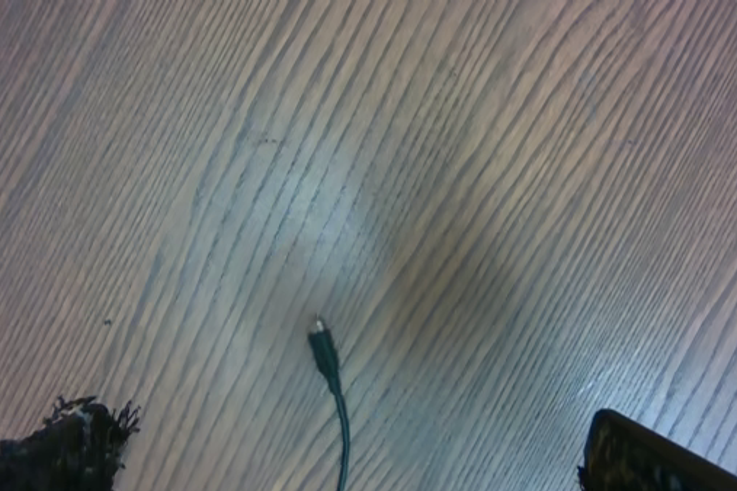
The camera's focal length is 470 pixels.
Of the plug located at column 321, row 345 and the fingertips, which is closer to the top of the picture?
The plug located at column 321, row 345 is closer to the top edge than the fingertips.
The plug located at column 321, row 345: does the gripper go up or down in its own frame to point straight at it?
Go down.
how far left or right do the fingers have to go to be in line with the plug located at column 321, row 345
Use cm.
Looks like 2.2 centimeters to the left.
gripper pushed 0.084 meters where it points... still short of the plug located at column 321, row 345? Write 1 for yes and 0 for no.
1
